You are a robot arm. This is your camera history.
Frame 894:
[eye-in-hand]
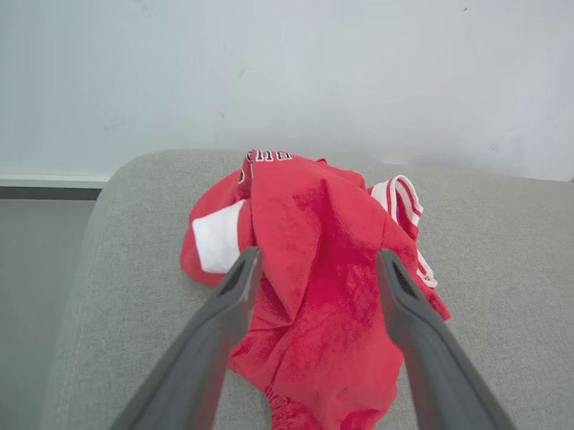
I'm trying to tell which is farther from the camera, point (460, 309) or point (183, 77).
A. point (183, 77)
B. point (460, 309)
A
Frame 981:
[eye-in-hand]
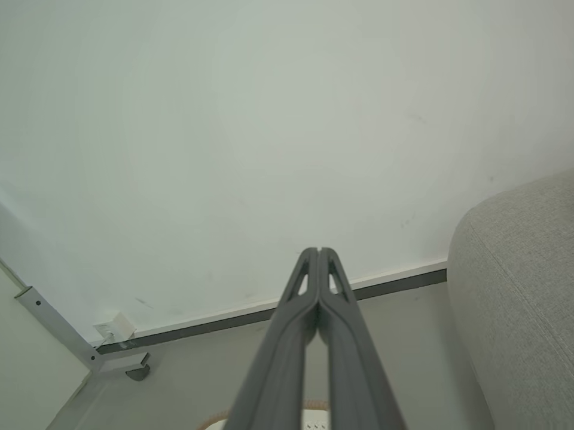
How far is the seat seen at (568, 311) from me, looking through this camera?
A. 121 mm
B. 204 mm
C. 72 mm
B
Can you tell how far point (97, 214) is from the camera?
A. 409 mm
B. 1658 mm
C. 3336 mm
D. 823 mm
D
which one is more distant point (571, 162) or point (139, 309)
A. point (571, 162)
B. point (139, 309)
B
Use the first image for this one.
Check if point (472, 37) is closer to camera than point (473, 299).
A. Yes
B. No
B
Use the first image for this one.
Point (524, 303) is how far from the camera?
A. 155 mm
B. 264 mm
B
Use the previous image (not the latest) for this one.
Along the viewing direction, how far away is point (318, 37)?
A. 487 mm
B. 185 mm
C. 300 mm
A
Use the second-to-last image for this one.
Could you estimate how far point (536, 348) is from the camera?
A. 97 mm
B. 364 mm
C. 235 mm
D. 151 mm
C
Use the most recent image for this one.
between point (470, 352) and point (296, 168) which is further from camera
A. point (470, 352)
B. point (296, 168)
B
